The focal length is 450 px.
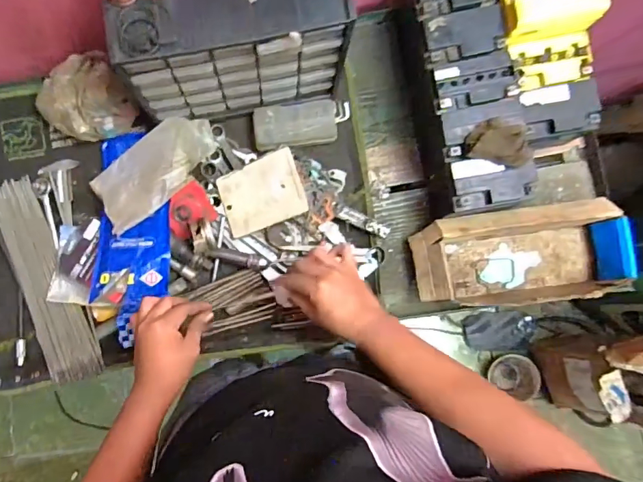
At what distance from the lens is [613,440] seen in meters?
1.402

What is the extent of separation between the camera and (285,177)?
663mm

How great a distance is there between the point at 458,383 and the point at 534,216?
34.6cm

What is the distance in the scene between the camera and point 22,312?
651 mm

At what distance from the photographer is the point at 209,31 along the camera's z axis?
553 millimetres

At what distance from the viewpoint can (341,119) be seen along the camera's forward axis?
2.464ft

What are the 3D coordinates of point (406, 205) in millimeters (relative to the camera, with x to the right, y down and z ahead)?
(127, -53, 753)

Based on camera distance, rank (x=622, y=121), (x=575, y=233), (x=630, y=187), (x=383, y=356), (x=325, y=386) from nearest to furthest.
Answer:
(x=325, y=386) < (x=383, y=356) < (x=575, y=233) < (x=630, y=187) < (x=622, y=121)

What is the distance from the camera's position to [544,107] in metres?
0.703

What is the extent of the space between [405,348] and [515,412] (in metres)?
0.119

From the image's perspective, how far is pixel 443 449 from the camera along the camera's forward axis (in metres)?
0.378

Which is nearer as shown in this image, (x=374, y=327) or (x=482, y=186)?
(x=374, y=327)

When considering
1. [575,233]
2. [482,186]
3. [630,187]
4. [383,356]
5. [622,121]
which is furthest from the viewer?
[622,121]

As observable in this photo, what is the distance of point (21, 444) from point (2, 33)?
1.258 metres

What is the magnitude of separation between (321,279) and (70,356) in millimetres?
412

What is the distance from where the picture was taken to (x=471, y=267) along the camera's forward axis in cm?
74.4

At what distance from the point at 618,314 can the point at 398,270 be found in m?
0.993

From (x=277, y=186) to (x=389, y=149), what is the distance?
0.209 m

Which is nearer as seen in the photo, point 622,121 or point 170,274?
point 170,274

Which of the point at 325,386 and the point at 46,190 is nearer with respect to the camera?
the point at 325,386

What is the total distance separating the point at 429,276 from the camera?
2.281 ft

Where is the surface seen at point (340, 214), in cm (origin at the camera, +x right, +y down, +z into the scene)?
(2.4, -3.8, 71.0)

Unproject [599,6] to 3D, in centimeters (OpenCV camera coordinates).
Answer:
(35.5, -30.5, 68.9)
